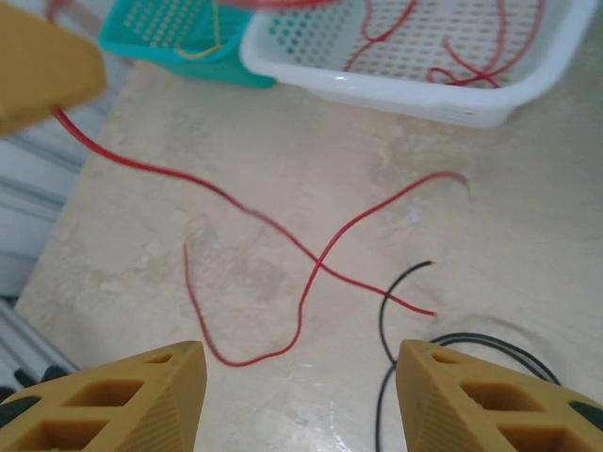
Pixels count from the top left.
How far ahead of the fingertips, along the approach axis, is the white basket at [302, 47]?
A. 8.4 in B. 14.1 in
B.
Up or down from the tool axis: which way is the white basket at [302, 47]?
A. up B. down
A.
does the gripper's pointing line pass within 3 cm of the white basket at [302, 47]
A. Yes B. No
B.
